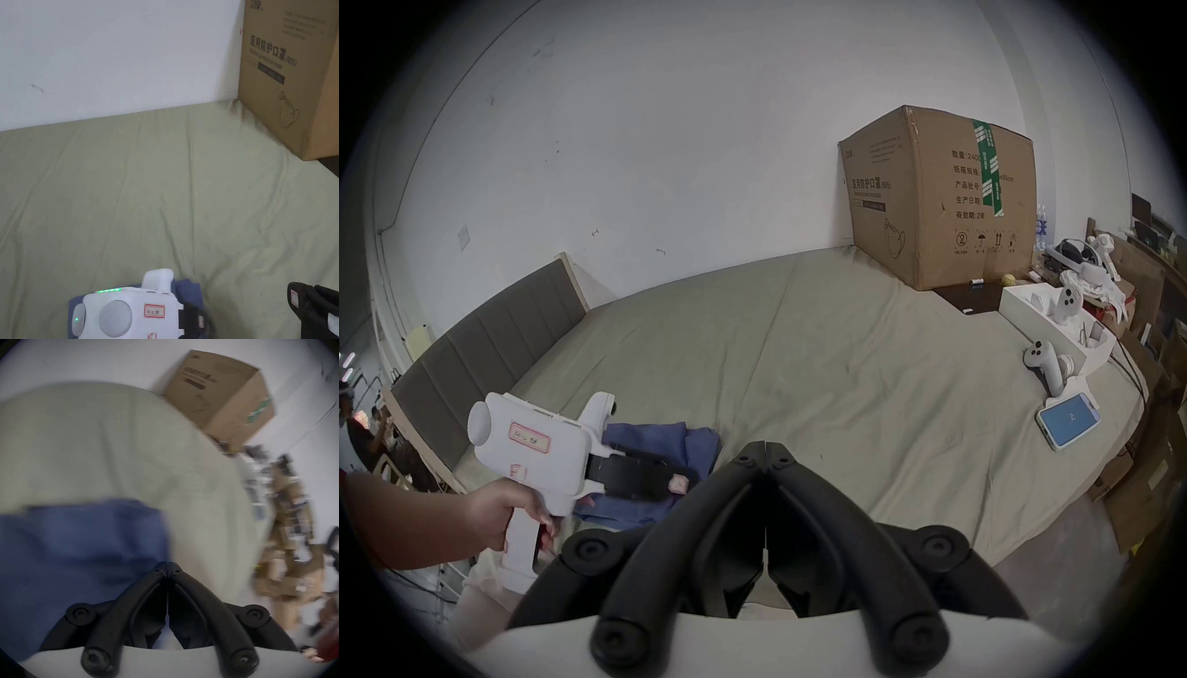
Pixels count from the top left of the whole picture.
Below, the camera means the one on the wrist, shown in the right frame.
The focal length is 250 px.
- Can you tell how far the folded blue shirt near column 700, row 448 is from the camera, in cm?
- 29.9 cm
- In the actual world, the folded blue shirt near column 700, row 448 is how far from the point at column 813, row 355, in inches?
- 10.5 in
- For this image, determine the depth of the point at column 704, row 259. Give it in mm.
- 1170 mm
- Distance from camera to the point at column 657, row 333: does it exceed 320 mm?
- yes
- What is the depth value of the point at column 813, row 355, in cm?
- 46.4 cm
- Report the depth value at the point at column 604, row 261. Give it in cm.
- 114.4 cm
